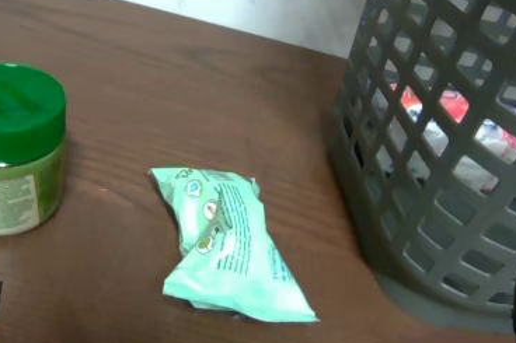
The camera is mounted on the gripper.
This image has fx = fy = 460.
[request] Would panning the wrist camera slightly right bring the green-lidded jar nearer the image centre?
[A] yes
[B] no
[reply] [B] no
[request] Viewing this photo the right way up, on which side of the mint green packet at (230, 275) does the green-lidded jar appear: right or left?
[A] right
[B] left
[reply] [B] left
